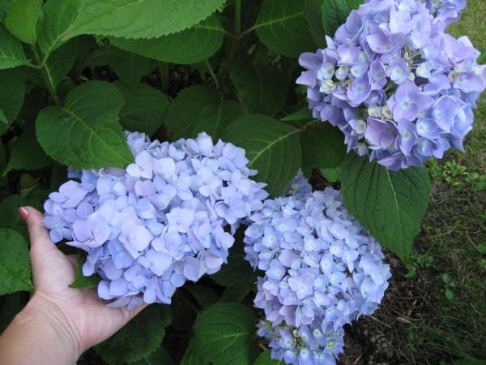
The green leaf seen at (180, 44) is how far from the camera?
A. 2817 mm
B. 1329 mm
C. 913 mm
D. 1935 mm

C.

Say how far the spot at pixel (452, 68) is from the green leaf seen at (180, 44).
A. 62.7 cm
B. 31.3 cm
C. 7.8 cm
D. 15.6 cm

B.

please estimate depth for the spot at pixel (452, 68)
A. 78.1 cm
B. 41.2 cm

A.

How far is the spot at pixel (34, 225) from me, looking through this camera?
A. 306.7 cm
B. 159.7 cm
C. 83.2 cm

C.

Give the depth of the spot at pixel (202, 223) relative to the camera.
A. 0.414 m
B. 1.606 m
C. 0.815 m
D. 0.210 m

C.

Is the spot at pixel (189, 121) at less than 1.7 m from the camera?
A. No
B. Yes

B.

